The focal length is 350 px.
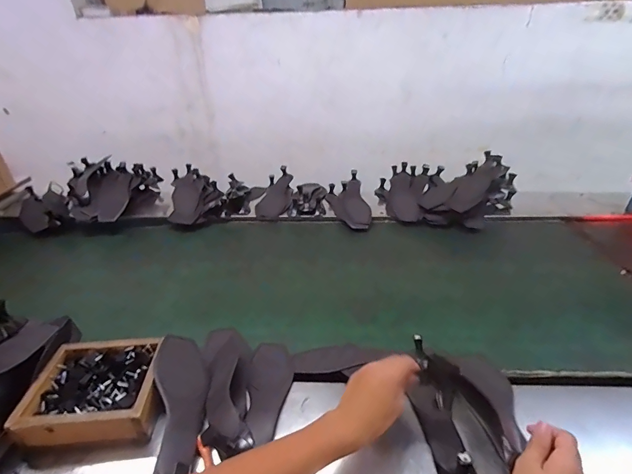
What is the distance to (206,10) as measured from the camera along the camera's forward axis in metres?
1.59

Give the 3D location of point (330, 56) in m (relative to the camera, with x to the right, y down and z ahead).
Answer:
(0.067, -0.877, 1.705)

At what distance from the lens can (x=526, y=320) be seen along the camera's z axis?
2.317 feet

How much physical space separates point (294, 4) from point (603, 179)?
184.3 cm

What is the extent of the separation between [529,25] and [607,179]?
3.031 feet

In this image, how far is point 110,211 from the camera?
104.2cm

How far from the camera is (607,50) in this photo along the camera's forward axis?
163.6 centimetres

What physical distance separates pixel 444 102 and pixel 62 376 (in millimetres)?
1883

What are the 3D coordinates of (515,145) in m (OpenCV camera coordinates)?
(1.066, -0.488, 1.898)

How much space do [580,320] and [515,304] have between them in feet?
0.41

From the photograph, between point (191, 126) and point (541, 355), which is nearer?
point (541, 355)

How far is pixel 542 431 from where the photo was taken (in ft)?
1.40

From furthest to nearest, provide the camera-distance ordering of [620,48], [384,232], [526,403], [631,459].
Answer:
[620,48], [384,232], [526,403], [631,459]

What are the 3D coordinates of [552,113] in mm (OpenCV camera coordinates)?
(1195, -627, 1807)

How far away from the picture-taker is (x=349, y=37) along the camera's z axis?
165.4 centimetres

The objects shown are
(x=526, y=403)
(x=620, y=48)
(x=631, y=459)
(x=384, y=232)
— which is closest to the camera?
(x=631, y=459)

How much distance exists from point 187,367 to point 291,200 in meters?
0.64

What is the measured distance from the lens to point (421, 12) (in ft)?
5.31

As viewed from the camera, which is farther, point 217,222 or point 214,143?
point 214,143

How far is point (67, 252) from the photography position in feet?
3.23

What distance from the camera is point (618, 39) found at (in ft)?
5.28

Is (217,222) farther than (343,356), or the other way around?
(217,222)

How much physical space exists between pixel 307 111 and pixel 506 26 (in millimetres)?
980
